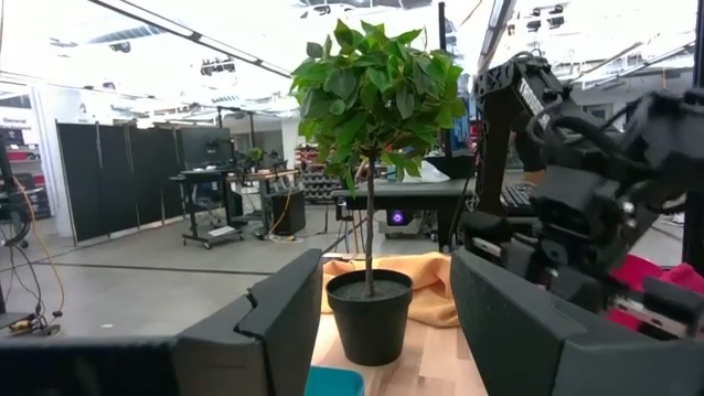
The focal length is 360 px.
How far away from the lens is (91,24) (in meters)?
4.419

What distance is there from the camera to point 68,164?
418.6cm

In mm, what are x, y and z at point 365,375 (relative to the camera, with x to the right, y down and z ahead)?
(19, 243, 484)

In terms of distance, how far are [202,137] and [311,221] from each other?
185.4cm

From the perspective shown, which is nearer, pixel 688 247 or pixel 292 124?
pixel 688 247

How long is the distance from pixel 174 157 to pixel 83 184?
45.06 inches

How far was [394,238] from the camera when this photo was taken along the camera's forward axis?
3.669m

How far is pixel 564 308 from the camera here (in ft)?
0.221

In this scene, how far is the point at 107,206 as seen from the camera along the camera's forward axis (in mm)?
4504

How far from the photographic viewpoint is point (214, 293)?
109.43 inches

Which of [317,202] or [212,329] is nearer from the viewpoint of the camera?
[212,329]

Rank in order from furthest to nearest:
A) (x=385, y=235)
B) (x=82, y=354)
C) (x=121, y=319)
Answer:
(x=385, y=235) > (x=121, y=319) > (x=82, y=354)

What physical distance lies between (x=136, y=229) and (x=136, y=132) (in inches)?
50.66

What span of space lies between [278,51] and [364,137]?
4.939 m

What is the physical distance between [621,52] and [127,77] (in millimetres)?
6551

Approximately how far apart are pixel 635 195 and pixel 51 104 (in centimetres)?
579.6

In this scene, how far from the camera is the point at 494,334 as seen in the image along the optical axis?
3.08 inches

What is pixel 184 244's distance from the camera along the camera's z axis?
13.802 feet

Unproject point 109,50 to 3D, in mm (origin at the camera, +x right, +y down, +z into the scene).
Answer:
(-3233, -1973, 4767)

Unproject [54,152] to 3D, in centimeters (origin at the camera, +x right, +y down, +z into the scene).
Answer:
(-360.4, -54.8, 431.9)

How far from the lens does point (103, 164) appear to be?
4442mm

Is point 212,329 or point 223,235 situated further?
point 223,235

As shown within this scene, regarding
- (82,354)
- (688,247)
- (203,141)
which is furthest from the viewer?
(203,141)
